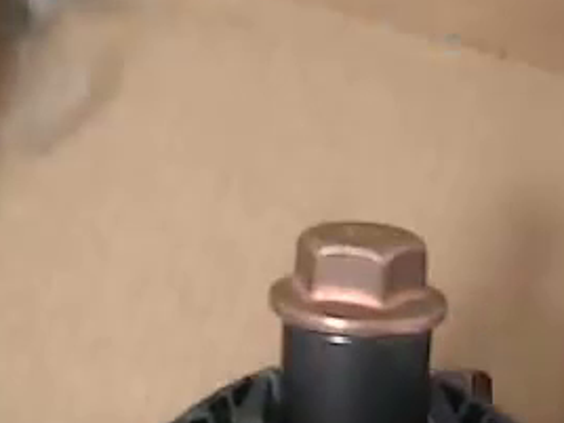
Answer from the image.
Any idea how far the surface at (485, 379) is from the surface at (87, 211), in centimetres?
Estimated: 8.1 centimetres.
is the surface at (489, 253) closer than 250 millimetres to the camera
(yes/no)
yes
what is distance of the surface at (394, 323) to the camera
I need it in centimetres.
It's 11.0 centimetres away.
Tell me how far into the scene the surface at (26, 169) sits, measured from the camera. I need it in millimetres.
190 millimetres from the camera.
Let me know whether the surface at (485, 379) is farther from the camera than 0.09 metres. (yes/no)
yes
